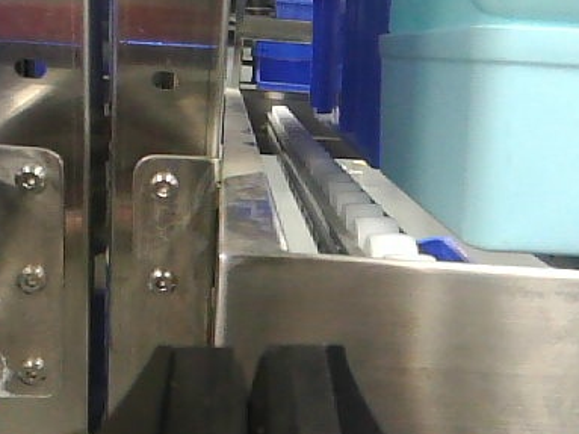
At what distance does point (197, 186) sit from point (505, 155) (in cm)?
14.6

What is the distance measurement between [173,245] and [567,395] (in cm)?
18.7

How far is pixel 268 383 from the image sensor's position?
0.105 meters

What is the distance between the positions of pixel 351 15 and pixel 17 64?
1.616ft

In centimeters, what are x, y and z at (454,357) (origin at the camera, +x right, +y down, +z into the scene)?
(5.2, 4.4, 24.4)

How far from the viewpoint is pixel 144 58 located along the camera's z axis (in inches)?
12.26

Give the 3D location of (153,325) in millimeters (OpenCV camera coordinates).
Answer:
(-66, 53, 361)

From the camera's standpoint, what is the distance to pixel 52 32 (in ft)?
0.965

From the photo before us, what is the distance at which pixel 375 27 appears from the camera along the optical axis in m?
0.628

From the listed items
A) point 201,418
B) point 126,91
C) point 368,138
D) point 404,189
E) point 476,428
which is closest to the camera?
point 201,418

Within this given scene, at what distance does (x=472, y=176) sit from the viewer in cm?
37.1

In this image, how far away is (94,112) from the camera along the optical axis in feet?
1.059

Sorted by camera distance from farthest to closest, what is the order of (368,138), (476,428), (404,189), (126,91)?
(368,138)
(404,189)
(126,91)
(476,428)

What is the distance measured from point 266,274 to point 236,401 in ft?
0.484

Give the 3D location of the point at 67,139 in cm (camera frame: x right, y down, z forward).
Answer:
(-9.6, -3.3, 31.6)

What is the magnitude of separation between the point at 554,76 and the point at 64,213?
0.230 m

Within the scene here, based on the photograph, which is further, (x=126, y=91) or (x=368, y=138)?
(x=368, y=138)

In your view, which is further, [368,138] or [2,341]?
[368,138]

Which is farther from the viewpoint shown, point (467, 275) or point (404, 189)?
point (404, 189)

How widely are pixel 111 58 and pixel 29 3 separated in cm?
4.0

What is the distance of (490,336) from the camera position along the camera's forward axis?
24.3cm

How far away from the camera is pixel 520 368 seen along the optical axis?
24.2 centimetres

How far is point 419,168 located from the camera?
0.446 m
